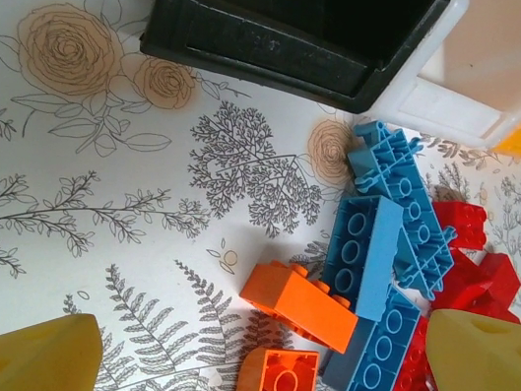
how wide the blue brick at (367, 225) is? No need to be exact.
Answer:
Approximately 0.04 m.
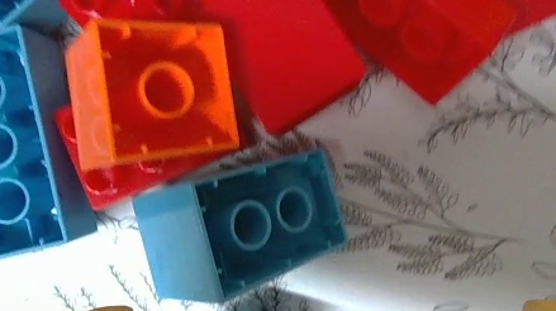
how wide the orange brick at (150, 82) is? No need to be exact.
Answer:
Approximately 0.04 m.
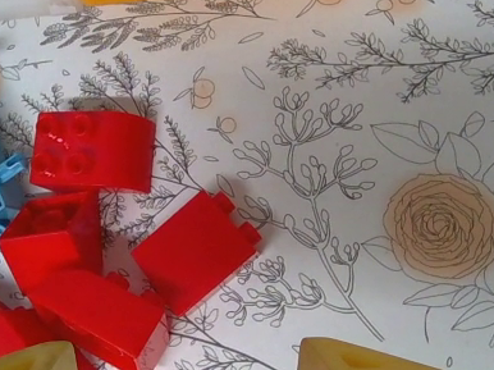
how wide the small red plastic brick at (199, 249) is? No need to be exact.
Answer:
Approximately 0.04 m.
